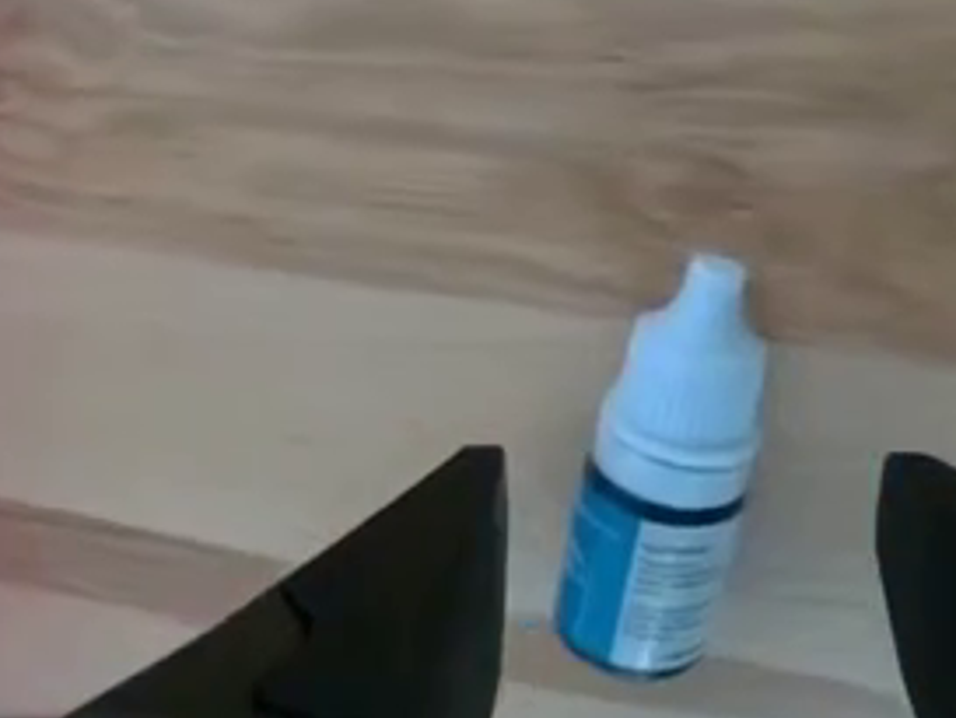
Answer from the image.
1. Hey, how wide's the small bottle in millimeters? Answer in a sentence.
That'd be about 17 mm.
2. How far away does the small bottle sit from the point where this was shot in millimeters? Answer in a sentence.
I'd say 122 mm.
3. The small bottle, length end to end in millimeters? Answer in a sentence.
It's 48 mm long.
